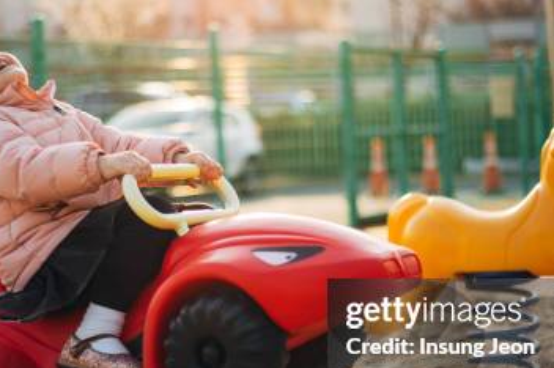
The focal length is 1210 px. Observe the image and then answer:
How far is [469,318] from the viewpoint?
5.79 m

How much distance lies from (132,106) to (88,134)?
13.9 meters

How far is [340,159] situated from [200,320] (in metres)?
18.9

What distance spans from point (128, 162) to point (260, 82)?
11.6 metres

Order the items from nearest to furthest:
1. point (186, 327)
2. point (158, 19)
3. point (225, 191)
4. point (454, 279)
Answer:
point (186, 327), point (225, 191), point (454, 279), point (158, 19)

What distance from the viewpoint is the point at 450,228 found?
6193 mm

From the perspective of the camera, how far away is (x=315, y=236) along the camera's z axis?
10.9 ft

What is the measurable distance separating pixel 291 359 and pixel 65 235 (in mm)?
782

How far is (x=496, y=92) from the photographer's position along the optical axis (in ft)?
57.0

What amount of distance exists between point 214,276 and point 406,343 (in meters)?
2.91

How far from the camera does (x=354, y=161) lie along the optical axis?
13.3 m

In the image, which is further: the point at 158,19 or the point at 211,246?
the point at 158,19

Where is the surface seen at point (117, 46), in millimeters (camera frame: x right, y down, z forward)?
(-1569, -1352, 11846)

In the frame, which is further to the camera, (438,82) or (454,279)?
(438,82)

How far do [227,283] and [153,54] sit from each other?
9.12m

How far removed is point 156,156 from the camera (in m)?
3.89

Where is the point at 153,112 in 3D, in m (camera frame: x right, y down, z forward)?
(-1.85, -1.07, 18.07)

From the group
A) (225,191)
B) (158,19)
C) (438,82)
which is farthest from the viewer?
(158,19)

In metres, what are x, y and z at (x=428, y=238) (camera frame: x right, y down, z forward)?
(0.77, 0.28, 6.17)

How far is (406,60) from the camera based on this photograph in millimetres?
14775

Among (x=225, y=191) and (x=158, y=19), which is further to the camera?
(x=158, y=19)

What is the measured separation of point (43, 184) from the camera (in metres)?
3.38

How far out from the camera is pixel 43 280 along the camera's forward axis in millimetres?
3539
